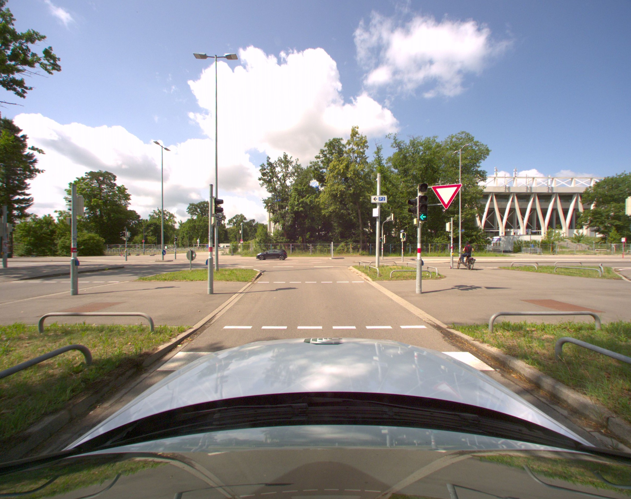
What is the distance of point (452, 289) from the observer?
26.6 ft

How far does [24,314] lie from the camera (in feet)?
17.5

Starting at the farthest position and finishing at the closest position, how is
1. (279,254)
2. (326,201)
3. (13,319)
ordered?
(326,201) → (279,254) → (13,319)

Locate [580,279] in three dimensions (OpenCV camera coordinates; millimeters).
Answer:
(11422, 1362, 10329)

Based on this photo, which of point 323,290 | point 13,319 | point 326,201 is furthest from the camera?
point 326,201

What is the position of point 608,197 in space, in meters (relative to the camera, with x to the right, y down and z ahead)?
(70.99, -12.24, 58.13)

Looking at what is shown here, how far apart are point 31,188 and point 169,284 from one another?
59506 mm

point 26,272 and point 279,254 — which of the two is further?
point 279,254

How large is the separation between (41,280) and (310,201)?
36.8 m

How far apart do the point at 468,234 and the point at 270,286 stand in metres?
45.1

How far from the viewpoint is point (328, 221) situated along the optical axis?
1906 inches

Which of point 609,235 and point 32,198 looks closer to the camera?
point 32,198

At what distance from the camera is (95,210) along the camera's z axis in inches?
2291

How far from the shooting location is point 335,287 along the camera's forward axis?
357 inches

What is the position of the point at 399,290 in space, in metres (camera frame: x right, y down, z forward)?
(2.78, 1.45, 8.24)

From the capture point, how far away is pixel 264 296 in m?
7.39

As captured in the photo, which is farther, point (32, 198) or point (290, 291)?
point (32, 198)

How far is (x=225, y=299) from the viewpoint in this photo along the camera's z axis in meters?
6.89

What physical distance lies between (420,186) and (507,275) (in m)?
8.28

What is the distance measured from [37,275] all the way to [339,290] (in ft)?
50.4

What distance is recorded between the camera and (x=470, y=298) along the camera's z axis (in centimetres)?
678

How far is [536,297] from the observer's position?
681 centimetres

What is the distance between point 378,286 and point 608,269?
1507 centimetres
